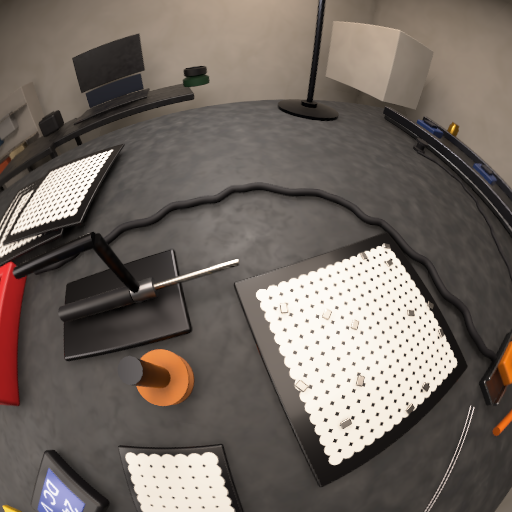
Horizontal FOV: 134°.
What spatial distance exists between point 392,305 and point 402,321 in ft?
0.097

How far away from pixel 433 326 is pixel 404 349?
7.7cm

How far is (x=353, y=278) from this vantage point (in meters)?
0.305

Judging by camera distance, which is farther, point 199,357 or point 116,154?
point 116,154

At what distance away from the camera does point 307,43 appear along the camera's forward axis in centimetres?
147.0

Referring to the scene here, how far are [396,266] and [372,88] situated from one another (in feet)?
5.431

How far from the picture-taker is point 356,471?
15.7cm

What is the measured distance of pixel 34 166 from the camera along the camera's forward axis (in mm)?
1167

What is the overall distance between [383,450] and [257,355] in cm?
21.6

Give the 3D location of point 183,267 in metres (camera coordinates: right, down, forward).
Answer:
(-0.111, 0.018, 0.322)

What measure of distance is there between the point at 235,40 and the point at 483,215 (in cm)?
225.2

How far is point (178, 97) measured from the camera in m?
1.045

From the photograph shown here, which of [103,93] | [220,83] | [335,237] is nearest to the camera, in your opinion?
[335,237]

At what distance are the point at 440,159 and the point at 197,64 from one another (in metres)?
2.038

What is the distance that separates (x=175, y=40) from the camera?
45.12 inches

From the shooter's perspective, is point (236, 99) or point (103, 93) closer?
point (103, 93)

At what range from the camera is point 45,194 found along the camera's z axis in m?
0.402

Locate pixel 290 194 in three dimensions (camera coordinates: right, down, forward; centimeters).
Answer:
(6.7, -11.9, 41.0)

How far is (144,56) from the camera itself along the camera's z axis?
3.806 feet

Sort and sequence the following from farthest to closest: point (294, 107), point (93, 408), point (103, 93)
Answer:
1. point (103, 93)
2. point (294, 107)
3. point (93, 408)

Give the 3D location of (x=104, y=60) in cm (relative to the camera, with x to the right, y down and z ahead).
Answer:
(-110.3, -142.3, 85.7)

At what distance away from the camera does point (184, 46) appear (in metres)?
1.225

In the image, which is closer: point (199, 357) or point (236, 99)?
point (199, 357)
